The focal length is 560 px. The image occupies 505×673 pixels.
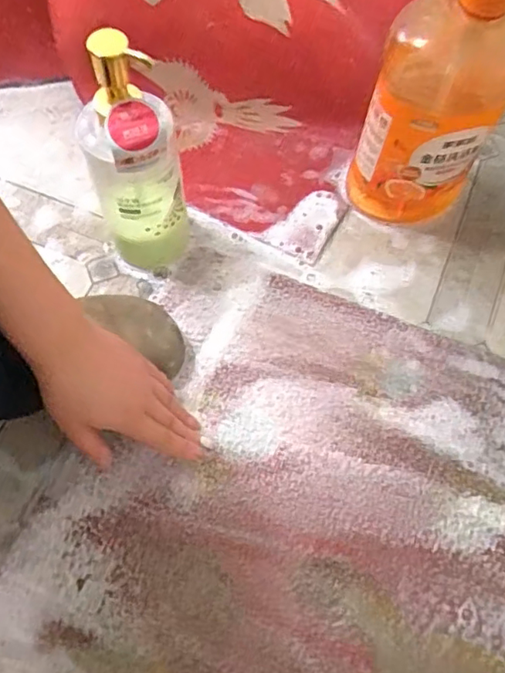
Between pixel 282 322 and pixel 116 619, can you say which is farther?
pixel 282 322

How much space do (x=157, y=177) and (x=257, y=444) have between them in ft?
0.75

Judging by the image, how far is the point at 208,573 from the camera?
0.42m

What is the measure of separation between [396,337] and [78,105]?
0.42 meters

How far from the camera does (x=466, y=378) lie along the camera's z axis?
498 mm

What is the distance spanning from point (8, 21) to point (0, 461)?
493mm

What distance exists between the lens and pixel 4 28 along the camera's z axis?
25.39 inches

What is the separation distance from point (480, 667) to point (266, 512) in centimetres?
19.0

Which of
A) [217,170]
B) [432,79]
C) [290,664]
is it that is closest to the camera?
[290,664]

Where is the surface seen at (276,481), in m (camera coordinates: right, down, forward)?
(0.020, 0.119, 0.457)

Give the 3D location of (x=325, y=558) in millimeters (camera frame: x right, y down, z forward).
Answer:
(57, 172, 432)

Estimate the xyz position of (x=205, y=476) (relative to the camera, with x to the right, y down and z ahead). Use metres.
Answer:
(-0.039, 0.114, 0.456)

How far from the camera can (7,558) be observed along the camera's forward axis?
1.395 ft

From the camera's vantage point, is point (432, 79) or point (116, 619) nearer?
point (116, 619)

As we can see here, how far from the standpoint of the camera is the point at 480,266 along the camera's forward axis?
0.56 metres

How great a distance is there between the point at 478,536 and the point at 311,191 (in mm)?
356

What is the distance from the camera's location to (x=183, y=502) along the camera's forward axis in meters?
0.45

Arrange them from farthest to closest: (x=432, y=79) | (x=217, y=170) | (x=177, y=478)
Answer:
(x=217, y=170)
(x=432, y=79)
(x=177, y=478)

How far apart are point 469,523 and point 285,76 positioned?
50.9 centimetres

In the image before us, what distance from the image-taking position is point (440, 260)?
0.56 metres

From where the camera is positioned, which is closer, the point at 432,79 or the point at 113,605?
the point at 113,605

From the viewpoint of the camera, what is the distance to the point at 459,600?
0.42m

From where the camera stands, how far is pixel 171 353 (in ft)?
1.55
